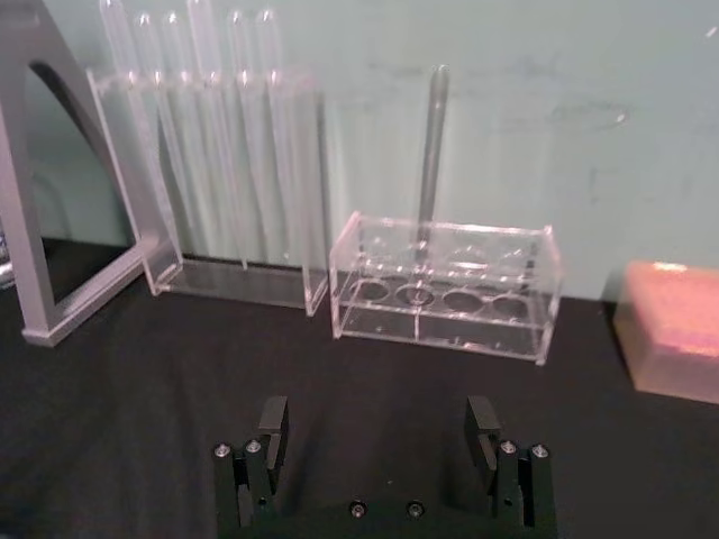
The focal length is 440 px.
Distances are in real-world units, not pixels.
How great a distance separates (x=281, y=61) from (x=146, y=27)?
96 mm

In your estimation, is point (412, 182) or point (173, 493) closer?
point (173, 493)

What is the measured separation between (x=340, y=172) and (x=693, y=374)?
0.291 meters

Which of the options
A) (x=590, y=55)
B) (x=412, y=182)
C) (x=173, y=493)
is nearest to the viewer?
(x=173, y=493)

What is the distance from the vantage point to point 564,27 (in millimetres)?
288

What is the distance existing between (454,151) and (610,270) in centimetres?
16.4

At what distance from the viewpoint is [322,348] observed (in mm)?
334

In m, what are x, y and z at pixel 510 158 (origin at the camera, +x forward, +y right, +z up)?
(0.340, 0.119, 0.086)

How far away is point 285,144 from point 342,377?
181 mm

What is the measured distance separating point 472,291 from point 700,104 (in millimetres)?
203

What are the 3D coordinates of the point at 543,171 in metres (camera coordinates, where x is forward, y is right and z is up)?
(0.338, 0.143, 0.076)

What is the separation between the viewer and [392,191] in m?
0.379

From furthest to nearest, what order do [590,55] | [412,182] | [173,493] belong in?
[412,182] → [590,55] → [173,493]

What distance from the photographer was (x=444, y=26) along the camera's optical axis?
0.305 m

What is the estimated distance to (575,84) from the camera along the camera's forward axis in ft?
0.995

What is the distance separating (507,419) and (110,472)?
0.235 m

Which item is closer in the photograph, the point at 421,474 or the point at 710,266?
the point at 421,474

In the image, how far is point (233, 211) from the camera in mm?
425

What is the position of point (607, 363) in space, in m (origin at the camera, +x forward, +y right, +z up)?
(0.315, 0.179, -0.067)

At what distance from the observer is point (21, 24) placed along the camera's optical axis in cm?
29.7

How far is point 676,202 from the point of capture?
325mm

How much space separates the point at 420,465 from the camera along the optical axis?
9.79 inches

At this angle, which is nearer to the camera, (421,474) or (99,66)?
(421,474)
